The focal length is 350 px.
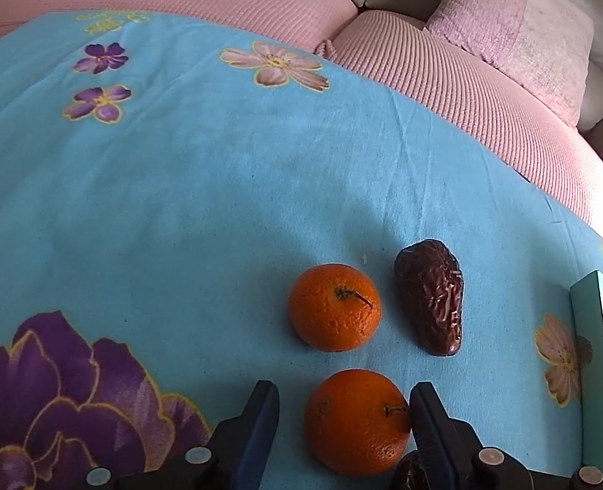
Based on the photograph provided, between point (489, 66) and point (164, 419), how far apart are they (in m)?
0.743

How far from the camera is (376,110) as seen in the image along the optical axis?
260 millimetres

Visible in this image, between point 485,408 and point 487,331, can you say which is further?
point 487,331

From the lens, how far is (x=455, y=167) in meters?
0.252

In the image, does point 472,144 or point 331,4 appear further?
point 331,4

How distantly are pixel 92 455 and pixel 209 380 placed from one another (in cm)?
5.1

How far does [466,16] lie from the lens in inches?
20.57

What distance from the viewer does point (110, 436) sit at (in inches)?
3.50

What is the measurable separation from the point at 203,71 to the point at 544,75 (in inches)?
26.92

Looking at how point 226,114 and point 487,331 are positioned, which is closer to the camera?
point 487,331

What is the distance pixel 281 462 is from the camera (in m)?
0.103

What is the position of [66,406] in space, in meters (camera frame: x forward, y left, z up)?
(0.088, 0.082, -0.050)

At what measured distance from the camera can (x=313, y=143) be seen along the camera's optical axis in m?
0.208

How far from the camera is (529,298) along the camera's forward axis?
202mm

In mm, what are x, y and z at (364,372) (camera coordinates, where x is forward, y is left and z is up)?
(110, -21, -43)

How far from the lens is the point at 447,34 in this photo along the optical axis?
0.545 metres

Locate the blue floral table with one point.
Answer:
(165, 182)

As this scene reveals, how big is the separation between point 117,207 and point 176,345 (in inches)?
2.75
